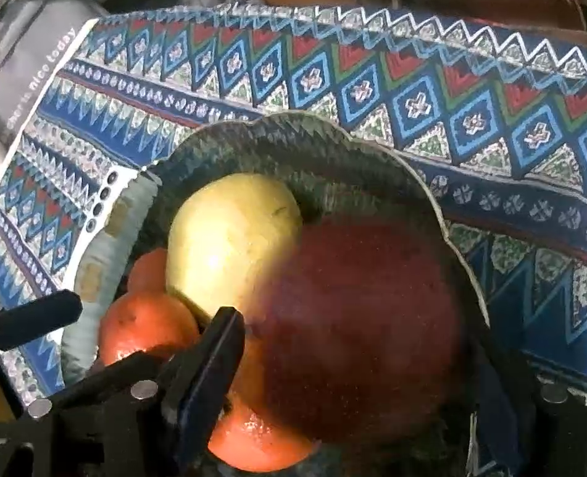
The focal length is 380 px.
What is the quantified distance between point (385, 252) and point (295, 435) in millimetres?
77

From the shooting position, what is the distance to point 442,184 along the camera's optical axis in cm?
18.1

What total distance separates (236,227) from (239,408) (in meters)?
0.076

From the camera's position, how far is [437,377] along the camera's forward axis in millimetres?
108

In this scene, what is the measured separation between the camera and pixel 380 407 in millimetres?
111

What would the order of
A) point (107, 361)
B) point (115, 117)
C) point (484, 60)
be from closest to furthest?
point (107, 361) < point (484, 60) < point (115, 117)

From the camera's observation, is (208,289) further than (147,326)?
Yes

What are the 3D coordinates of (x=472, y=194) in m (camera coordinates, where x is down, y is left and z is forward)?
(-0.021, -0.086, 0.169)

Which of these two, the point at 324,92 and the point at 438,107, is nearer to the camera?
the point at 438,107

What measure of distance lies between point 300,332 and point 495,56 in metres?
0.179

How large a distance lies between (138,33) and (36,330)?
0.304 metres

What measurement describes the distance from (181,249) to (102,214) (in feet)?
0.526

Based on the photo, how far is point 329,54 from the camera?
0.225 metres

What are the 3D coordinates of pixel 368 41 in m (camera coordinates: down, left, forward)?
(-0.124, -0.044, 0.213)

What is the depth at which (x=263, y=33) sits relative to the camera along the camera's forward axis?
0.815 ft

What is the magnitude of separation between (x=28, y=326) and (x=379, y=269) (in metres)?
0.167

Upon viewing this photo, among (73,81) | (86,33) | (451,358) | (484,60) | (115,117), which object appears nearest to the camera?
(451,358)

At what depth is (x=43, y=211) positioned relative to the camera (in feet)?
1.115

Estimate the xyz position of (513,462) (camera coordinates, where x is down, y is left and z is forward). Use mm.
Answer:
(49, -44, 61)

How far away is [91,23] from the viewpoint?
1.296 ft

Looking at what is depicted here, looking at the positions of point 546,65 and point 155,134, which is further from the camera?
point 155,134

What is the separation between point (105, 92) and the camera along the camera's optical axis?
13.26 inches

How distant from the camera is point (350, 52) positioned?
0.718 ft
